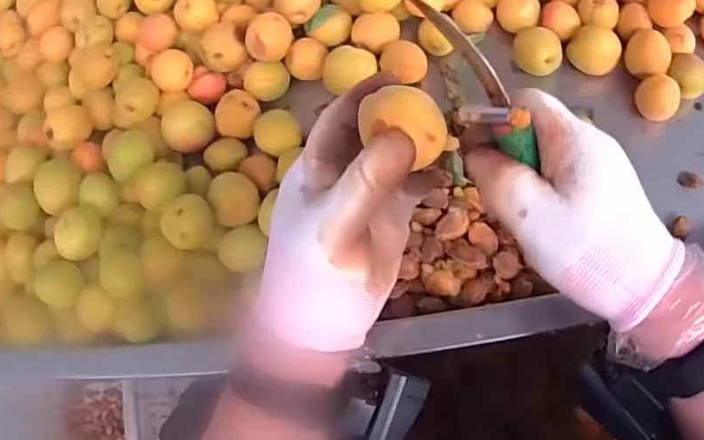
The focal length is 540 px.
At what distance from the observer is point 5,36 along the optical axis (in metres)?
0.51

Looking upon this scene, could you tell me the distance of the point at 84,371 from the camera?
41.5cm

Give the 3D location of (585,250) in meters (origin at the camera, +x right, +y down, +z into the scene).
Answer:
(0.104, 0.014, 0.228)

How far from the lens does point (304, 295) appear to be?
276mm

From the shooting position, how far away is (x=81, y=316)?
42.1 cm

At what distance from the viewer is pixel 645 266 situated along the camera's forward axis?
0.737 feet

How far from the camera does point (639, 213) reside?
23.1cm

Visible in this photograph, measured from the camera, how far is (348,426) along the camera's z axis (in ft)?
0.95

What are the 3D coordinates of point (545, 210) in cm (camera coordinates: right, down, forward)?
(8.7, -0.4, 23.3)

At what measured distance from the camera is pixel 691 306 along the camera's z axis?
0.22 metres

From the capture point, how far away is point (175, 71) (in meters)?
0.46

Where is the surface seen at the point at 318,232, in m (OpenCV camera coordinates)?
(-0.016, 0.006, 0.262)
